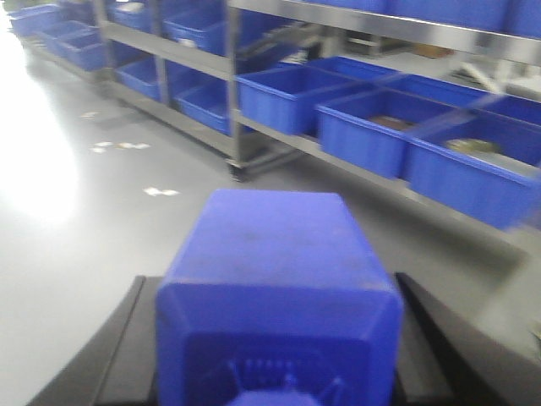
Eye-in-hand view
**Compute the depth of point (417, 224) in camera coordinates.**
Around 1.816 m

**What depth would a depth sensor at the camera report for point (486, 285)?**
Around 1.509 m

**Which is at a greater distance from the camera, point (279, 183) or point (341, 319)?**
Point (279, 183)

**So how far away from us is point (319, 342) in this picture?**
Around 0.073 m

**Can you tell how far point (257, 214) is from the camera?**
Around 0.110 m

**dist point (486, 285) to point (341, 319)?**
Around 1.656 m

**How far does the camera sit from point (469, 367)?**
Around 0.075 m

